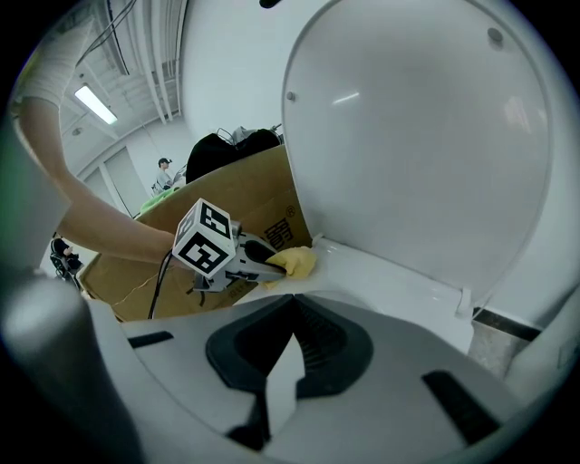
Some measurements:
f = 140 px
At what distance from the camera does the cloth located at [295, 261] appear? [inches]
9.4
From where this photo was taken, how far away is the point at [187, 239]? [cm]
14.2
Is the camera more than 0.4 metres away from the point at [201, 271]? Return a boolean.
false
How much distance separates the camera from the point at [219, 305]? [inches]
12.9
